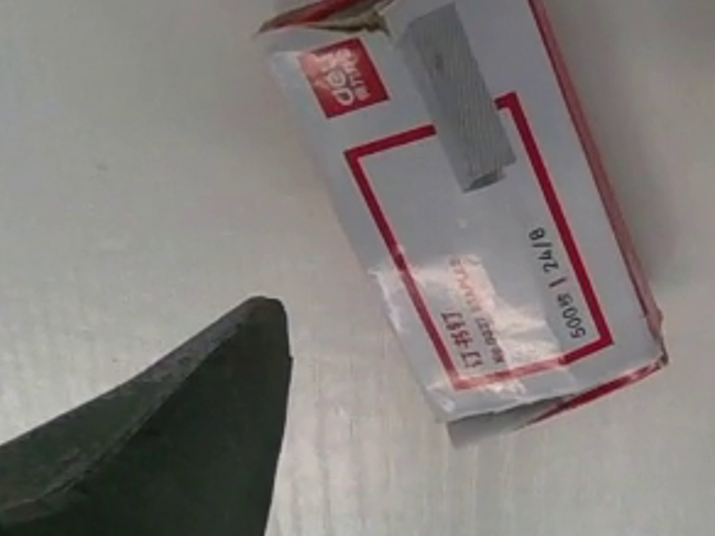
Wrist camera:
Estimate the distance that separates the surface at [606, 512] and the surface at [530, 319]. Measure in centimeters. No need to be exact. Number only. 6
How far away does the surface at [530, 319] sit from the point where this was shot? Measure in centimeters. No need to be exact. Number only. 16
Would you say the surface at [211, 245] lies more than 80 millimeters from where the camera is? yes
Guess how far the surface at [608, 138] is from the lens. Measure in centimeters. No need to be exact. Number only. 16
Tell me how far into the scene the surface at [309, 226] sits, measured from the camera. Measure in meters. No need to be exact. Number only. 0.17
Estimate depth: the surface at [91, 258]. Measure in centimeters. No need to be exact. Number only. 18
